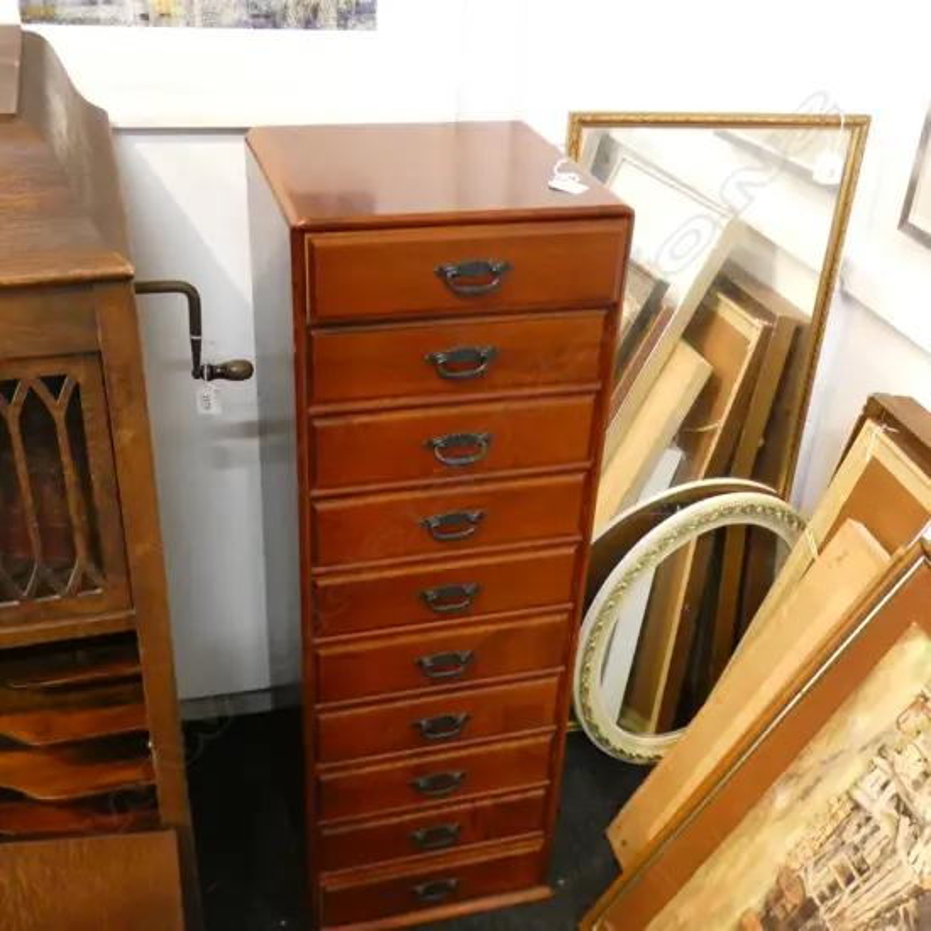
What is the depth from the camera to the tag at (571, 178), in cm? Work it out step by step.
Opposite edges: (548, 187), (589, 187)
Actual size across the line of sight ≈ 5.3 cm
Size in pixels = 589 - 548 = 41 px
Focal length ≈ 1330 px
Depth = focal length × actual size / size in pixels = 1330 × 5.3 / 41 = 171.9 cm
